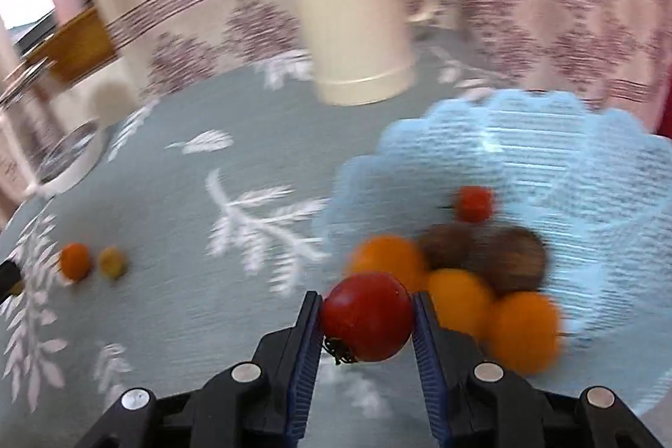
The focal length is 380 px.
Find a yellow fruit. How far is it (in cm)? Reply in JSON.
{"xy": [460, 294], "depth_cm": 17.1}
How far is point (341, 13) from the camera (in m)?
0.328
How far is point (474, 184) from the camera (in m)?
0.252
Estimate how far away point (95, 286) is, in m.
0.279
